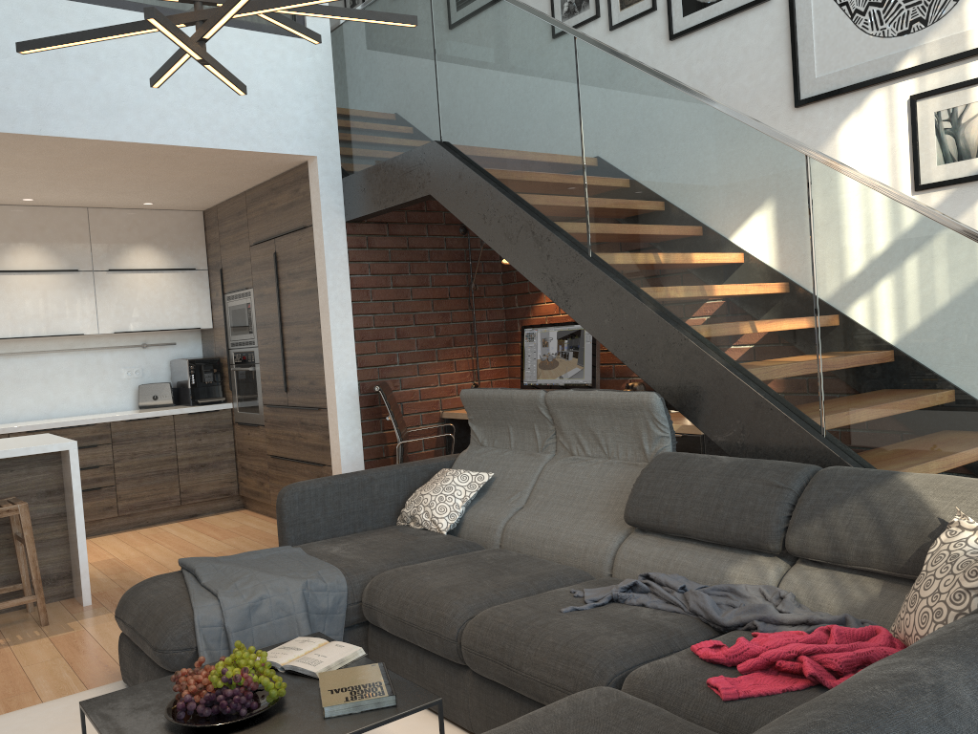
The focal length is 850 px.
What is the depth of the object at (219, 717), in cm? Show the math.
Edges: (164, 711), (280, 701)
Physical span ≈ 29.5 cm
Span in pixels = √((280 - 164)² + (711 - 701)²) = 116 px
Depth = focal length · physical span / span in pixels = 850 · 29.5 / 116 = 216.2 cm
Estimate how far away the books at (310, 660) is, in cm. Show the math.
Edges: (267, 659), (364, 651)
Physical span ≈ 28.2 cm
Span in pixels = √((364 - 267)² + (659 - 651)²) = 97 px
Depth = focal length · physical span / span in pixels = 850 · 28.2 / 97 = 247.1 cm
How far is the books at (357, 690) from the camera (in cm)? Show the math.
Edges: (320, 695), (390, 683)
Physical span ≈ 18.4 cm
Span in pixels = √((390 - 320)² + (695 - 683)²) = 71 px
Depth = focal length · physical span / span in pixels = 850 · 18.4 / 71 = 220.3 cm
